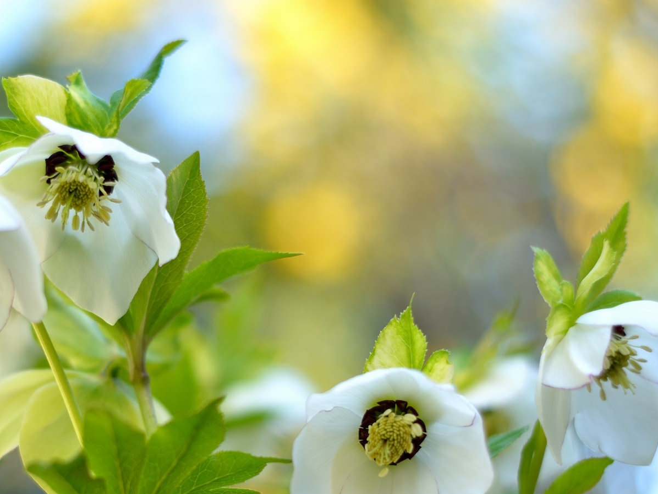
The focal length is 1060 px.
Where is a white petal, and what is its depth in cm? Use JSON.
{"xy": [395, 389], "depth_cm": 31.7}
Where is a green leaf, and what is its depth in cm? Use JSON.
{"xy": [188, 232], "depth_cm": 31.9}
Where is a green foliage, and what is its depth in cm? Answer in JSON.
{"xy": [141, 483], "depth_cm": 29.0}
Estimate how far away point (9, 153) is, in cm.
31.7
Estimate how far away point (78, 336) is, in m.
0.364
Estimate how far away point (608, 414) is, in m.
0.326
